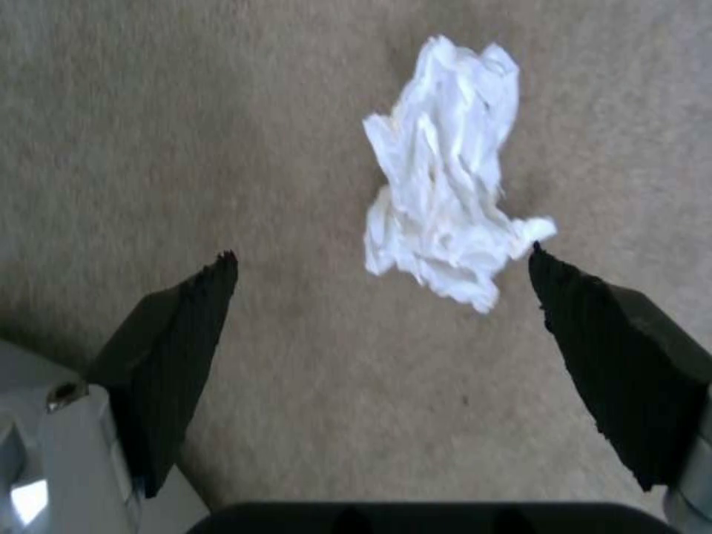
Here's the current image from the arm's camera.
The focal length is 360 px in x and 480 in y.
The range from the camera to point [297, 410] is 242 mm.
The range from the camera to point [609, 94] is 204 mm.
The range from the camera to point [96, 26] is 199 mm.
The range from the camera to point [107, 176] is 214 mm.
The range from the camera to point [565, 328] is 106 mm.
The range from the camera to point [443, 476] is 251 mm.
